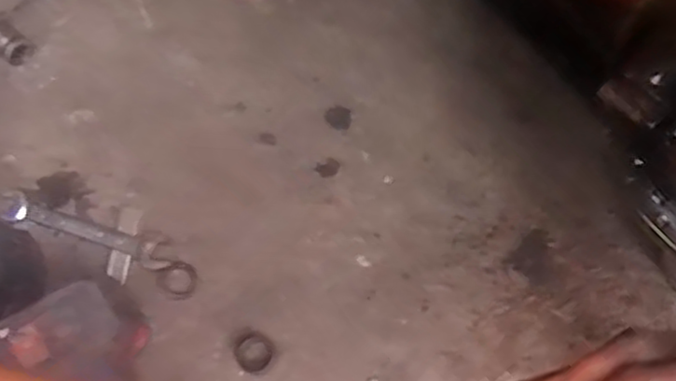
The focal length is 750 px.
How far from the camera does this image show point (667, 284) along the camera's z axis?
22.65 inches

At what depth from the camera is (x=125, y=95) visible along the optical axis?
2.180 feet

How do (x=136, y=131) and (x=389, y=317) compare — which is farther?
(x=136, y=131)

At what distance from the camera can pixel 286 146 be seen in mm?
647

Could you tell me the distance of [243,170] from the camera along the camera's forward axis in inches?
25.21

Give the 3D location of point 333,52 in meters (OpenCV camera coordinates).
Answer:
(-0.002, -0.120, 0.668)

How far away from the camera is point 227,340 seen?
60.3cm

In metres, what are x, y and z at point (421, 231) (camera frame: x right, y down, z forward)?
(0.071, 0.034, 0.616)

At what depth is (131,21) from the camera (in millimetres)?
680

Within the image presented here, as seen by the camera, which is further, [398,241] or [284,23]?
[284,23]

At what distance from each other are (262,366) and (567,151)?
12.14 inches

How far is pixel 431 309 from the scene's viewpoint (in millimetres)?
595

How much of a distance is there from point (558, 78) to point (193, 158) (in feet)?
1.035

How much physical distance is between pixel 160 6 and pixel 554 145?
0.362 meters

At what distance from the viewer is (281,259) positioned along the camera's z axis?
61.3 cm

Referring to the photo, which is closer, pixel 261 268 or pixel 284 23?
pixel 261 268

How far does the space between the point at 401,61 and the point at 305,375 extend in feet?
0.918

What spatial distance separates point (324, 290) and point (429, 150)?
147 mm

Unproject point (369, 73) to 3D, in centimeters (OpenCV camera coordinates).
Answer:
(2.9, -10.1, 65.7)

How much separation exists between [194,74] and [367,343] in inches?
10.86

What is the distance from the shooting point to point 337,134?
2.123ft
